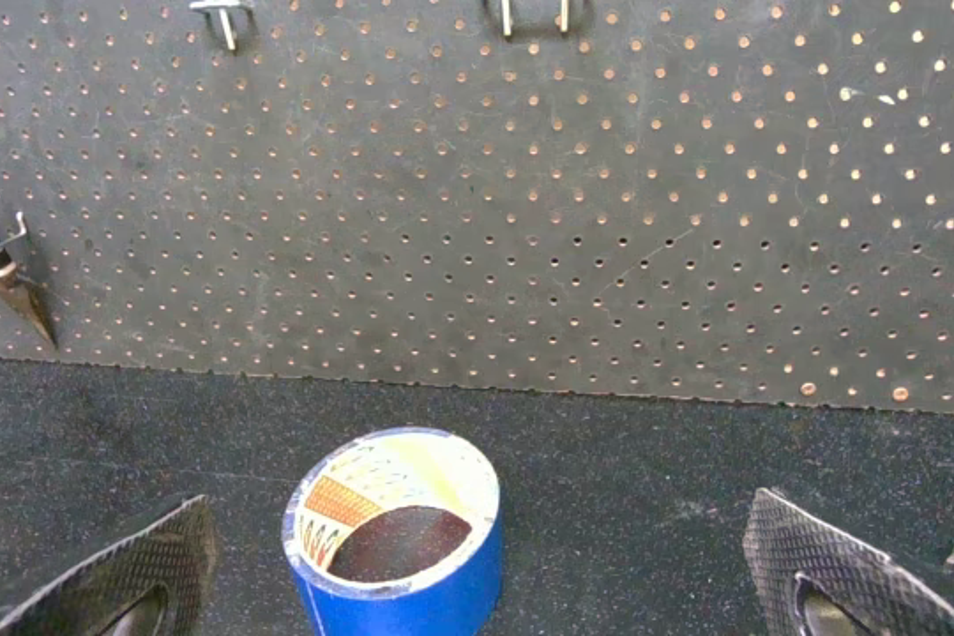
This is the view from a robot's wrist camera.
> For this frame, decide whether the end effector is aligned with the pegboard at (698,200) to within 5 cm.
no
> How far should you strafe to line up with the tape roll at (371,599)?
left 3.9 cm
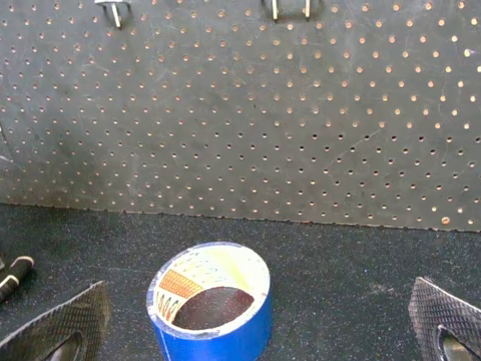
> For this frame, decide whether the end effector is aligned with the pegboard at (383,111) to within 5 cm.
no
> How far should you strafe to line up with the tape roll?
left 4.5 cm
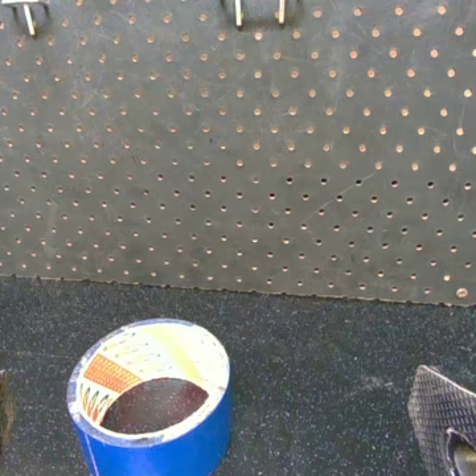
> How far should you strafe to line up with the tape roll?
left 3.7 cm
